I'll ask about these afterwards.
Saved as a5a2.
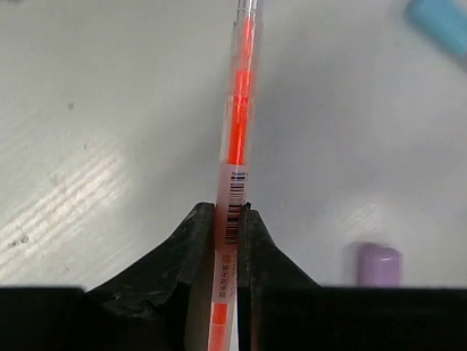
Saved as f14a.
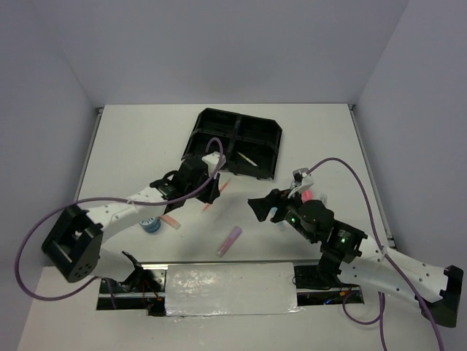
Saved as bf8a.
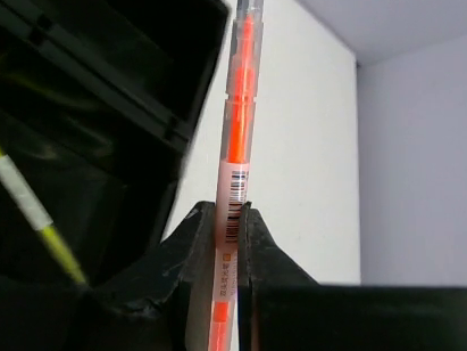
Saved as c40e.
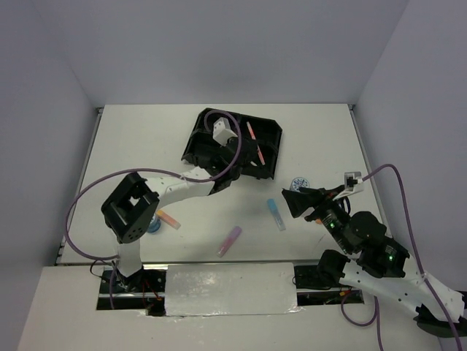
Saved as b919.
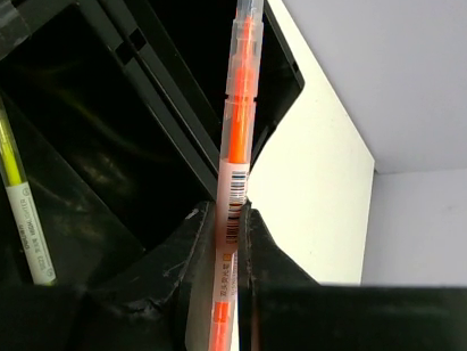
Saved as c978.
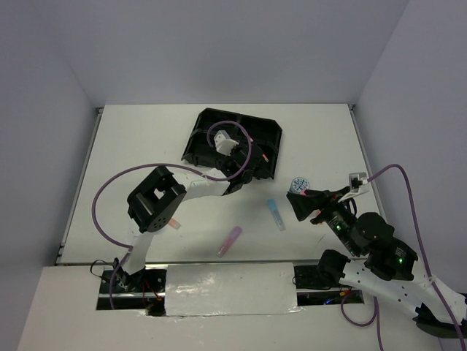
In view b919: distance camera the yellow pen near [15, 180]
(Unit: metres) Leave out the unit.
0.204
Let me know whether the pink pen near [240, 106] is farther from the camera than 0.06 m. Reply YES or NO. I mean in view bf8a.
YES
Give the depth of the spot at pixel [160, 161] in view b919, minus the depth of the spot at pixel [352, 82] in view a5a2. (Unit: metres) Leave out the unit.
-0.071
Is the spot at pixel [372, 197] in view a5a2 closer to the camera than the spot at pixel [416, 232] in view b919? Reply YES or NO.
YES
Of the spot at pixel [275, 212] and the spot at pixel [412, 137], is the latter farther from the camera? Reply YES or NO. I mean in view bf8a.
YES
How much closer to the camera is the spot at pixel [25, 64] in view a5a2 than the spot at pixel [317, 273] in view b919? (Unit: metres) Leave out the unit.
0.233
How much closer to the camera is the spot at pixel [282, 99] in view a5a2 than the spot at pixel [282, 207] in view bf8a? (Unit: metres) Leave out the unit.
0.206
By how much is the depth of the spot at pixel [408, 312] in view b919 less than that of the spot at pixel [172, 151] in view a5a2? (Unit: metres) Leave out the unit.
0.227
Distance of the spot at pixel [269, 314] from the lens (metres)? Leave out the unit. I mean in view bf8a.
0.033
